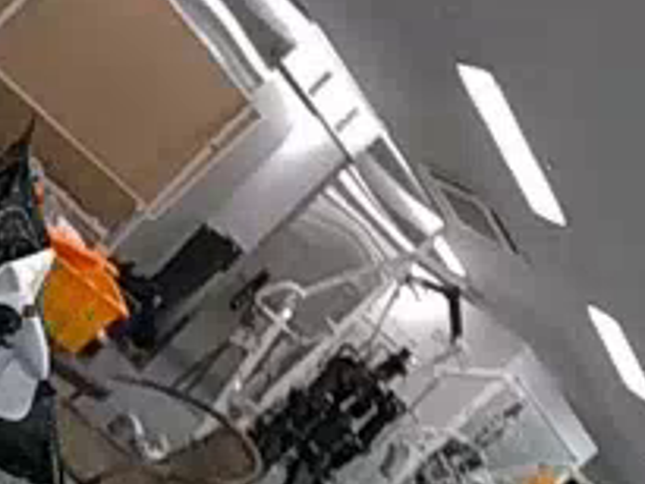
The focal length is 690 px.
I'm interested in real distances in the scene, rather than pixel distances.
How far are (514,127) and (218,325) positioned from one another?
251.0 cm

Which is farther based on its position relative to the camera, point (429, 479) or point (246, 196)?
point (246, 196)

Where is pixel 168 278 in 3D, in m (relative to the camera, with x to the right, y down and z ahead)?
(-1.253, 0.291, 5.414)

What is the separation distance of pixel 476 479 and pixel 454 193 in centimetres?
230.8

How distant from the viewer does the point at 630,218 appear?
386.7cm

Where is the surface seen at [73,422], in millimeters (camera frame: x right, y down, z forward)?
(-733, 533, 1904)

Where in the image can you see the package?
(29, 438)

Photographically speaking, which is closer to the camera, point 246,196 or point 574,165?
point 574,165

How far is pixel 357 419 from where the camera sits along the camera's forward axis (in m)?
3.184

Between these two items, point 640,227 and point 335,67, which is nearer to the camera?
point 640,227

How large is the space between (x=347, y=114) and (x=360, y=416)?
94.44 inches

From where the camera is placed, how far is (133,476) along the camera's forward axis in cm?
184.3

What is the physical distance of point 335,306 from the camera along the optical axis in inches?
208.95

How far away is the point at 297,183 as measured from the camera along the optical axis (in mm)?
5545

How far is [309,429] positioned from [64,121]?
1.982 metres

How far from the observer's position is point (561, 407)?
23.709 feet

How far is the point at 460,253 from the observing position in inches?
255.46

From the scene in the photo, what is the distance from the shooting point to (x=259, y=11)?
438.9 cm
